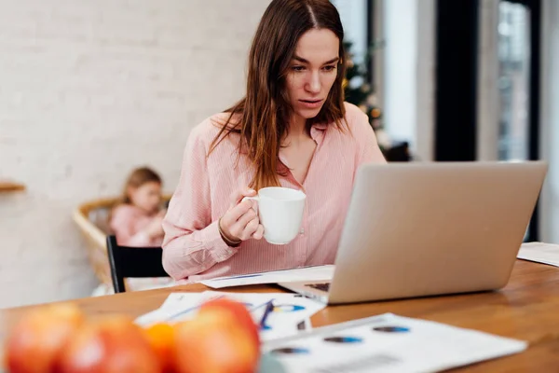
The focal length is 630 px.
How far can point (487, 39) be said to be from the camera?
15.6 feet

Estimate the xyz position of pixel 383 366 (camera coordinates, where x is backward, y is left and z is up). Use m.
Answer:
(-0.62, -0.10, -0.18)

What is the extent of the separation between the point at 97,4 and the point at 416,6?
240 centimetres

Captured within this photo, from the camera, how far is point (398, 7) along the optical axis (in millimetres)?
4699

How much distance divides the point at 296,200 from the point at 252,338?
22.7 inches

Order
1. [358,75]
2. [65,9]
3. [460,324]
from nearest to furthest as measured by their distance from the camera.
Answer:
[460,324], [65,9], [358,75]

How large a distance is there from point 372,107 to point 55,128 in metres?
1.84

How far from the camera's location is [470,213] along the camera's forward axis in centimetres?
92

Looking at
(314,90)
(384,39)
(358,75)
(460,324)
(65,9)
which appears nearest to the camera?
(460,324)

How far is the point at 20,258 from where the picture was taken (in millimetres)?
3029

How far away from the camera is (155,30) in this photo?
10.9ft

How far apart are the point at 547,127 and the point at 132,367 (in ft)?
17.7

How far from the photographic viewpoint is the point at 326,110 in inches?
61.5

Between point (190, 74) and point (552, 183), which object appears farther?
point (552, 183)

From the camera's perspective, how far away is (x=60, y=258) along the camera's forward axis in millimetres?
3139

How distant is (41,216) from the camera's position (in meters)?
3.06

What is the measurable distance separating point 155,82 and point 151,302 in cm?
252

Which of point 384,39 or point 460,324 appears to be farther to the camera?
point 384,39

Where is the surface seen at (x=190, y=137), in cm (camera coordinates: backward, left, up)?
(-147, 21, 11)

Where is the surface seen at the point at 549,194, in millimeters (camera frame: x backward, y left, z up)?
(-5227, -2222, -65)

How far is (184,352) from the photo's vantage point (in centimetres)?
45

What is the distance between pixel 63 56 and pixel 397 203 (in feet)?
8.51

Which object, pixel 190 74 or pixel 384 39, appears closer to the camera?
pixel 190 74
